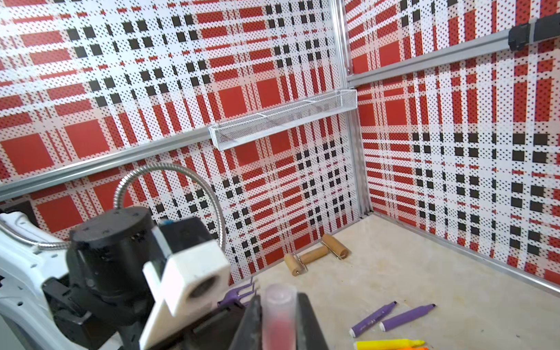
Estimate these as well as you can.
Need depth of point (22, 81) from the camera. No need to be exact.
around 48cm
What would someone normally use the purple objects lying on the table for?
Writing or drawing
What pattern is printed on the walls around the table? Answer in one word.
Plaid
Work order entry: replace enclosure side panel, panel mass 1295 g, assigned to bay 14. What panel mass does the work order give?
1295 g
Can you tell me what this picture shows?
A robot workspace with red, white and black patterned walls, where purple and yellow markers and some brown cylindrical pieces lie on a beige table, with robotic equipment on the left and a gripper at the bottom edge.
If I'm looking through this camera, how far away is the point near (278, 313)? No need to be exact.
around 8cm
